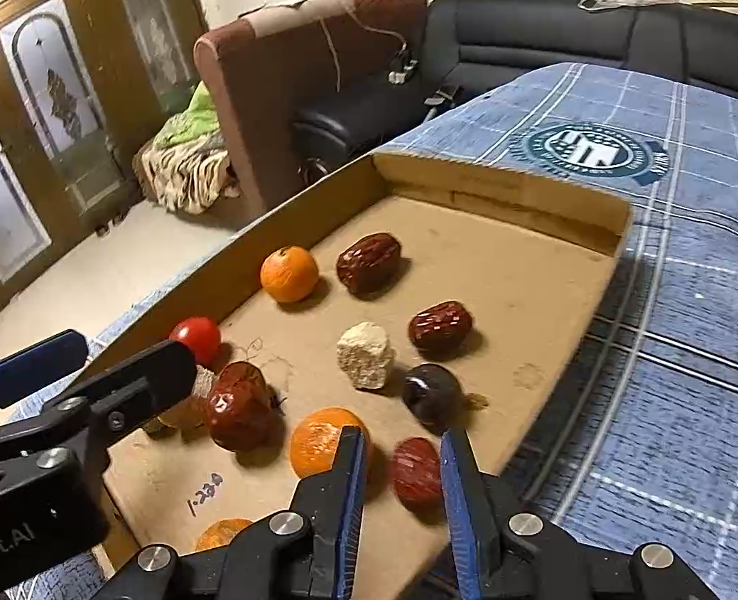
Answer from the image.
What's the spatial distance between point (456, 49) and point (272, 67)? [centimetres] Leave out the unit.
66.0
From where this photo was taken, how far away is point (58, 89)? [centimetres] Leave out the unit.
217.9
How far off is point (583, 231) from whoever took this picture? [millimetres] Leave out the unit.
245
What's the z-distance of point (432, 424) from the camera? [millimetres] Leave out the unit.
178
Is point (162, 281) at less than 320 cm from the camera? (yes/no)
yes
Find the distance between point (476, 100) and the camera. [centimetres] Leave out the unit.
49.9
